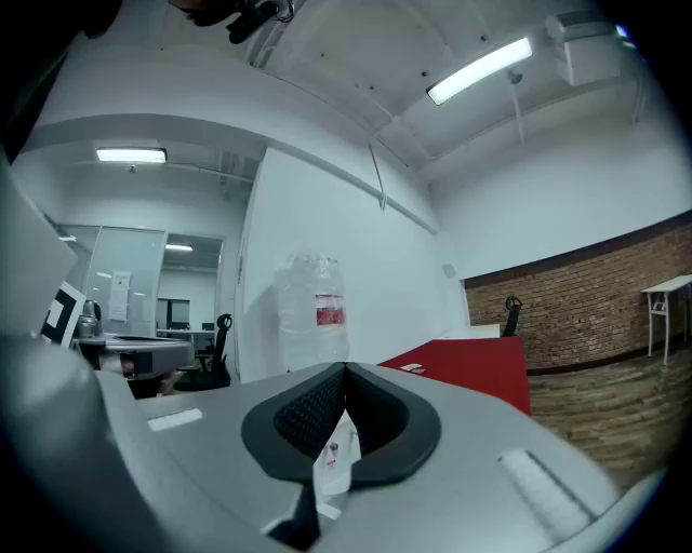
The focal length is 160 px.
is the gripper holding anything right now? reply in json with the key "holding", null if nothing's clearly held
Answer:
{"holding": null}
Estimate how far from the lens the bottle at pixel <314, 308> is.
Answer:
1.6 ft
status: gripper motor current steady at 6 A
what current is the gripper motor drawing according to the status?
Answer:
6 A
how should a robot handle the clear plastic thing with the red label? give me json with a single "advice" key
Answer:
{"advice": "grip it gently around the sides and keep it upright, since thin plastic can crumple or slip"}
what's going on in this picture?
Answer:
it's a fisheye view of an office-like room with white walls and a brick section, with a black two-finger gripper in front and a clear plastic item with a red label standing behind it.
